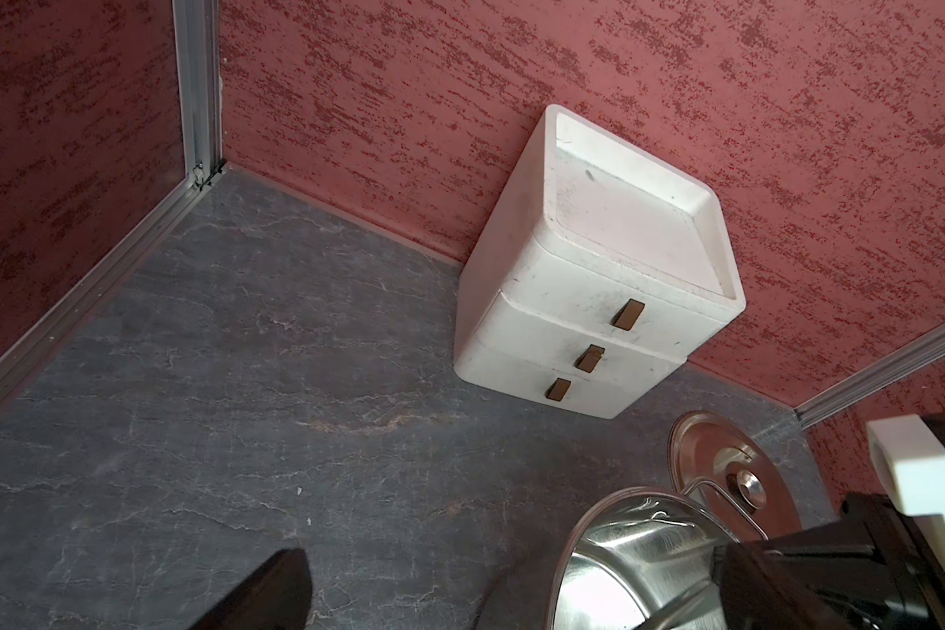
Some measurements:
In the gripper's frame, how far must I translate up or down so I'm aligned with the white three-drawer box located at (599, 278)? It's 7.4 centimeters down.
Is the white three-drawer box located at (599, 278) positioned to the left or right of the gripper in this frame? Looks like right.
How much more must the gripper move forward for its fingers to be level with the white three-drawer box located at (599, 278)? 35.1 centimeters or so.
